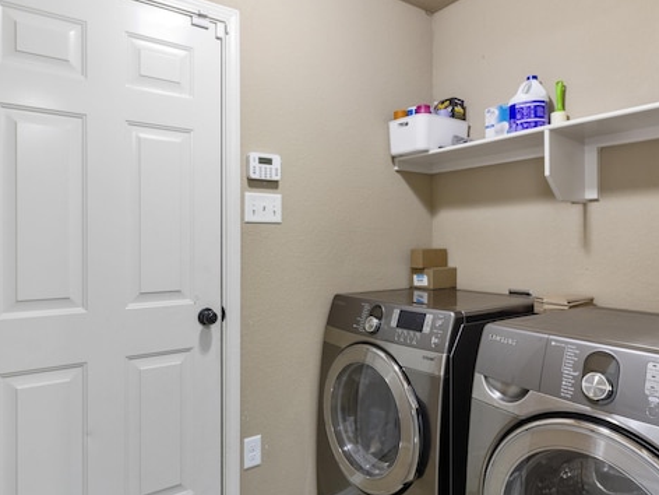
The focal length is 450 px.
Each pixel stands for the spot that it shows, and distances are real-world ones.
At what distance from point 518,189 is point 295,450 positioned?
5.07ft

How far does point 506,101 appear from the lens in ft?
7.03

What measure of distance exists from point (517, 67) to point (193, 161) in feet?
5.00

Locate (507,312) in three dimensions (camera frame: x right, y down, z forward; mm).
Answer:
(665, 242, 1705)

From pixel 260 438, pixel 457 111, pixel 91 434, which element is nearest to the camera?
pixel 91 434

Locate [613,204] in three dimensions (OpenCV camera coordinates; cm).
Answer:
(111, -17, 177)

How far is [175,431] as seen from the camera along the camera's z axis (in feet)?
5.53

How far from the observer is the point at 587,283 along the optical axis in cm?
185

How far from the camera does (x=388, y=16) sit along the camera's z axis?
2.32m

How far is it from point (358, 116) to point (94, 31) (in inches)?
45.9

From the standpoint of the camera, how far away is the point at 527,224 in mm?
2067

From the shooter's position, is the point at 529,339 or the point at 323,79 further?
the point at 323,79

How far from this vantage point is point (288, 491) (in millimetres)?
1973

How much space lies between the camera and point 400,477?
1.58 metres

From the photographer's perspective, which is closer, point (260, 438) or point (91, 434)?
point (91, 434)

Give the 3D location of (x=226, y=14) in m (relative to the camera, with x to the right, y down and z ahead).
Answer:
(-0.41, -0.93, 1.79)

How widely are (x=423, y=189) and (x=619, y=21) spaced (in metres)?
1.10

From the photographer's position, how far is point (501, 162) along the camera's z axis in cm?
216

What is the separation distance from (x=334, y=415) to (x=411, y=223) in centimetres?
105

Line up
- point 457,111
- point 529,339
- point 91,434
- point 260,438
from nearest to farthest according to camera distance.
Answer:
point 529,339
point 91,434
point 260,438
point 457,111

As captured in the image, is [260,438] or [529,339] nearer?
[529,339]

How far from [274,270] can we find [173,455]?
2.59ft

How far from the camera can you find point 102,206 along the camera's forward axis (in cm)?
153
